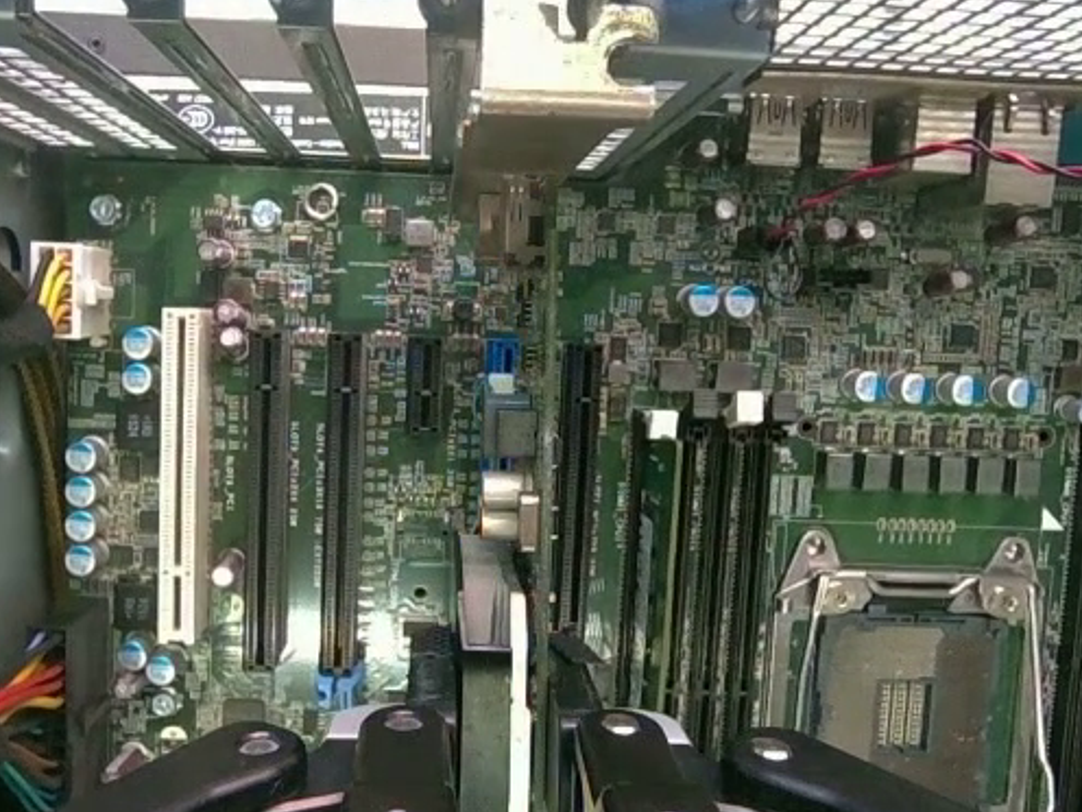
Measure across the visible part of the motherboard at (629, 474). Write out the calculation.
Physical size ~ 27.3 cm
Opposite edges: (70, 435), (1073, 505)
Size in the image = sqrt((1073 - 70)**2 + (505 - 435)**2) = 1005 px
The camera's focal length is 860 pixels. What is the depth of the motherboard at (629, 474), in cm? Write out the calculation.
Depth = focal length * physical size / size in the image = 860 * 27.3 / 1005 = 23.4 cm
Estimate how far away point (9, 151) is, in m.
0.204
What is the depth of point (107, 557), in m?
0.227
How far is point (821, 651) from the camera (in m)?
0.234
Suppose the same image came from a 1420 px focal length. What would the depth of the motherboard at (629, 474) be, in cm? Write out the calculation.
Depth = focal length * physical size / size in the image = 1420 * 27.3 / 1005 = 38.6 cm
